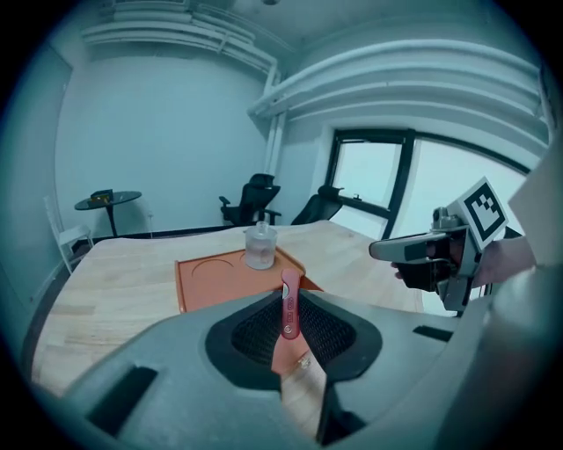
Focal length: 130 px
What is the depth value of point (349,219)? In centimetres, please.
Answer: I'd estimate 155 centimetres.
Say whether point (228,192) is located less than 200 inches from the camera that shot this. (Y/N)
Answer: Y
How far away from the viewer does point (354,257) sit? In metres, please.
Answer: 0.54 metres, roughly.
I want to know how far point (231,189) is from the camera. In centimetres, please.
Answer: That's 201 centimetres.
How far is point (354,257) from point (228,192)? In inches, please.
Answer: Around 79 inches, point to point.
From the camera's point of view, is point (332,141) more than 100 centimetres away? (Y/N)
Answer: Y
